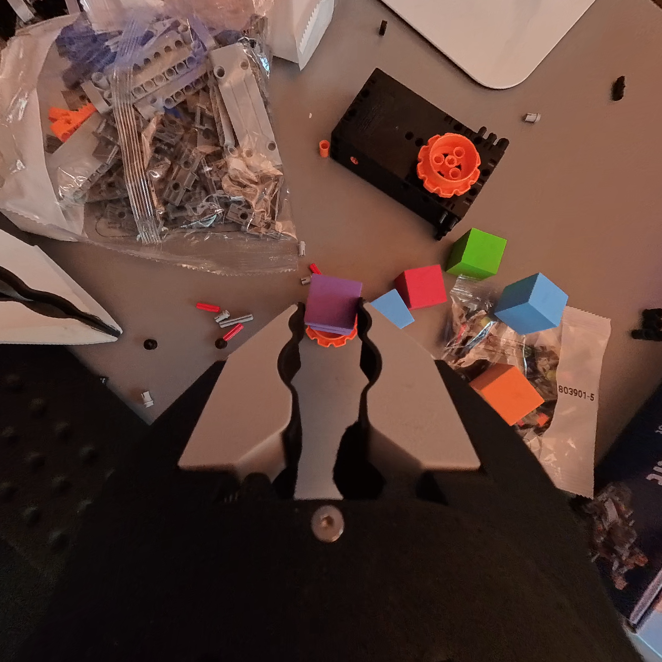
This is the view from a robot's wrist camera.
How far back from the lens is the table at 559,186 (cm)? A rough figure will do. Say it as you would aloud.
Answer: twenty-one centimetres
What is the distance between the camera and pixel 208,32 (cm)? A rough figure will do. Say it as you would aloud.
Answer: eighteen centimetres
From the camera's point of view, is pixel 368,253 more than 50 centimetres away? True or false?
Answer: false
